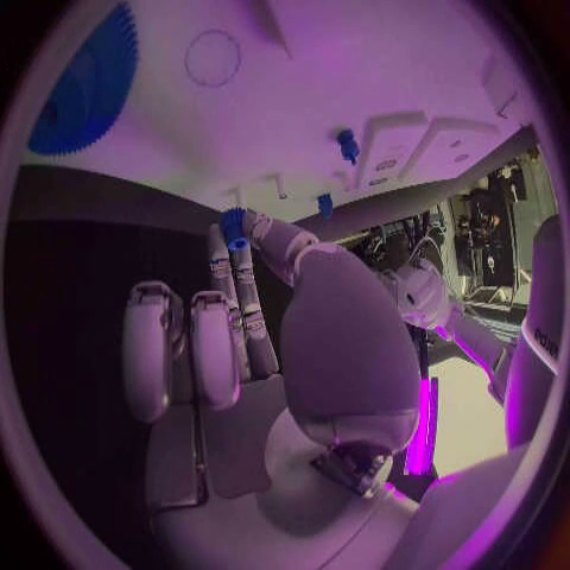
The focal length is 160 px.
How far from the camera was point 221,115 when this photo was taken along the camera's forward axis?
0.066 metres

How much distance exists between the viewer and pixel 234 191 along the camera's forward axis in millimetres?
143

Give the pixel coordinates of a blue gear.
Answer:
(83,84)

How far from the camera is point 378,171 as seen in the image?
14.9 cm

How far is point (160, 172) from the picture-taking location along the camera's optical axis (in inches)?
3.26

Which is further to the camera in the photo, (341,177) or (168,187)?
(341,177)

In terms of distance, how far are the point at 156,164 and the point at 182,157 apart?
1.8 cm

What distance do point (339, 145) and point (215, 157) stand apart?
0.100m

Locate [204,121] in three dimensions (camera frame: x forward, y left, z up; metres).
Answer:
(0.065, 0.041, 0.072)

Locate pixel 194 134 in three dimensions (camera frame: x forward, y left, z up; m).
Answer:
(0.070, 0.050, 0.070)

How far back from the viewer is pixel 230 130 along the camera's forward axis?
0.254 ft

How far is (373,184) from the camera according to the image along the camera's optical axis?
184 millimetres

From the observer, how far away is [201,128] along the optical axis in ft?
0.225

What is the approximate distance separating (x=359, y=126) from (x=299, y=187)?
0.089 meters

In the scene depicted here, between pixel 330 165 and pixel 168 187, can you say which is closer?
pixel 168 187

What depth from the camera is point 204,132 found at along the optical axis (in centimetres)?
7.2

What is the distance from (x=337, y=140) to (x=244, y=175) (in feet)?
0.270

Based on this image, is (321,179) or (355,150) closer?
(355,150)
